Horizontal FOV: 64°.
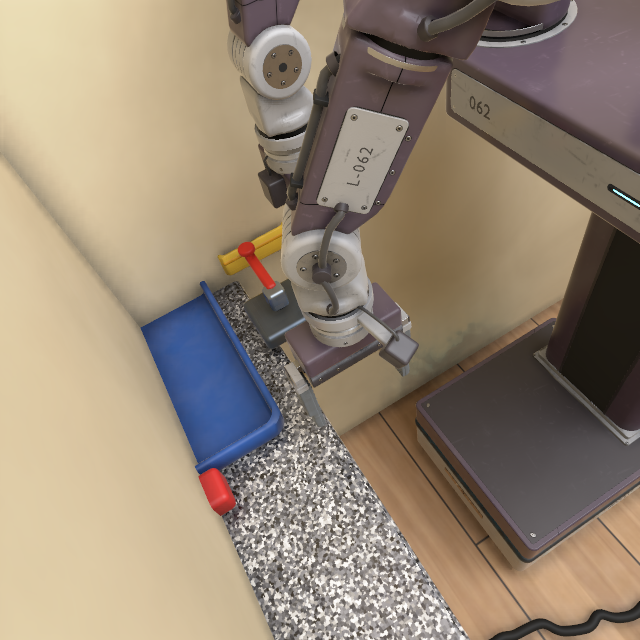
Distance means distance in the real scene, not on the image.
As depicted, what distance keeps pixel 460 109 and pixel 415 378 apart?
37.92 inches

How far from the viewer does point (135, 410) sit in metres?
0.51

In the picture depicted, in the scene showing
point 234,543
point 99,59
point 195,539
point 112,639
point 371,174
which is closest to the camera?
point 112,639

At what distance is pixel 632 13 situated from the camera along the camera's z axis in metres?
0.55

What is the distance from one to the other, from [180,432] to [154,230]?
0.28 m

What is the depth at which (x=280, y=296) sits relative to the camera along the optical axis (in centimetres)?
71.7

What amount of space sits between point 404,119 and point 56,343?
297 mm

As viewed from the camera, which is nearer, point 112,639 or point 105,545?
point 112,639

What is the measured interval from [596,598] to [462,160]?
994 millimetres

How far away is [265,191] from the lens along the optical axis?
23.65 inches

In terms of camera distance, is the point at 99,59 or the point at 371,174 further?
the point at 99,59

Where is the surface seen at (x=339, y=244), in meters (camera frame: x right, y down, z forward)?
(0.014, -0.056, 0.381)

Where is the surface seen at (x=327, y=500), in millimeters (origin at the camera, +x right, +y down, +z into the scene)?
(9, 217, 618)

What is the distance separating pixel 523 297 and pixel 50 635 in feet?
4.74

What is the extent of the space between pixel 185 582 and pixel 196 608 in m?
0.02

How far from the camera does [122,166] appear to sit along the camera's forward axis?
633 mm

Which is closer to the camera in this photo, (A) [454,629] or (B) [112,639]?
(B) [112,639]

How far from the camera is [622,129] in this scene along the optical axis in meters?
0.44

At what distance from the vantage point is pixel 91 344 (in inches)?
19.06

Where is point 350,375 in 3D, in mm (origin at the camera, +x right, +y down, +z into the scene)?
(75, 136, 1263)

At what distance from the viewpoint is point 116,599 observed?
26.2 cm

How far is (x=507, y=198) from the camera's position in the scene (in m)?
1.09

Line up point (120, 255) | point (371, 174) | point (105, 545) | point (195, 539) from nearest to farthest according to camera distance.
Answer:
point (105, 545), point (371, 174), point (195, 539), point (120, 255)
